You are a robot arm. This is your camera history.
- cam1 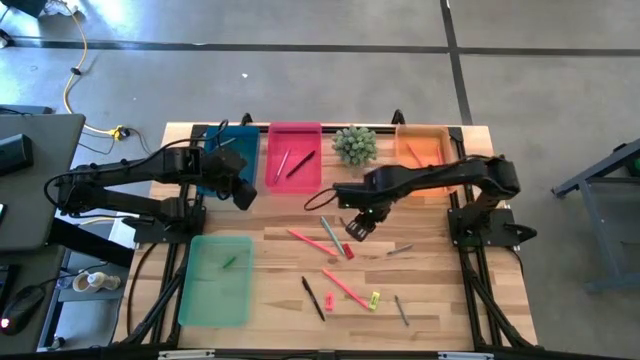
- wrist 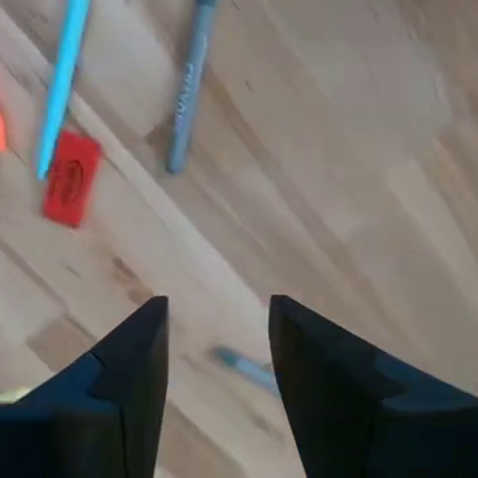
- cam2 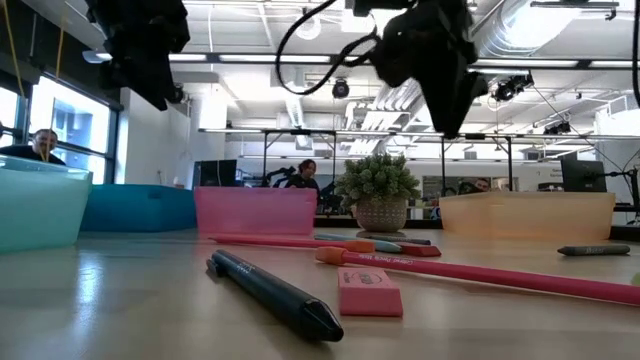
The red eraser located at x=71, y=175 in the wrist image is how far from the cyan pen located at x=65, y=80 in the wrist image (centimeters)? Around 4.6 cm
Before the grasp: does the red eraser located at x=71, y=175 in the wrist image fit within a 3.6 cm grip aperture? Yes
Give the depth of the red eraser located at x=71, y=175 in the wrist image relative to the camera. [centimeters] Around 21.8 cm
